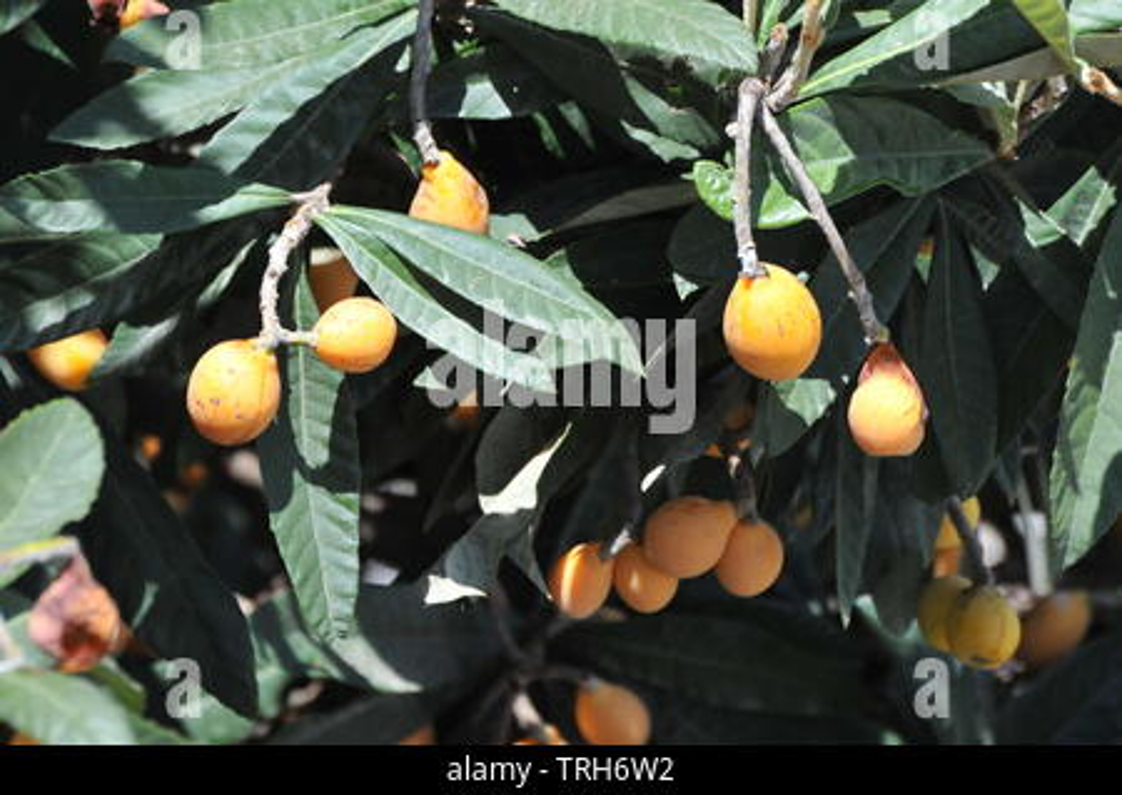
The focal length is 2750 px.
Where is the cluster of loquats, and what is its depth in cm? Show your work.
Pixel: (669, 559)
Endpoints: (549, 586), (779, 537)
Apparent size = sqrt((779 - 549)**2 + (586 - 537)**2) = 235 px
Real size ~ 9.5 cm
Depth = focal length * real size / apparent size = 2750 * 9.5 / 235 = 111.2 cm
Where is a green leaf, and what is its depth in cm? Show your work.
Pixel: (315, 484)
Endpoints: (305, 275), (327, 639)
Apparent size = sqrt((327 - 305)**2 + (639 - 275)**2) = 365 px
Real size ~ 13.9 cm
Depth = focal length * real size / apparent size = 2750 * 13.9 / 365 = 104.7 cm
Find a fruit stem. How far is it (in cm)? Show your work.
Pixel: (829, 230)
Endpoints: (764, 105), (883, 340)
Apparent size = sqrt((883 - 764)**2 + (340 - 105)**2) = 263 px
Real size ~ 9.5 cm
Depth = focal length * real size / apparent size = 2750 * 9.5 / 263 = 99.3 cm
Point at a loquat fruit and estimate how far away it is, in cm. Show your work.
Pixel: (771, 325)
Endpoints: (764, 265), (781, 380)
Apparent size = sqrt((781 - 764)**2 + (380 - 265)**2) = 116 px
Real size ~ 4.0 cm
Depth = focal length * real size / apparent size = 2750 * 4.0 / 116 = 94.8 cm
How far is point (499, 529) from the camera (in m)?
1.08
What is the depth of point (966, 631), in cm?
118.2
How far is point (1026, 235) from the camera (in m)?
1.08
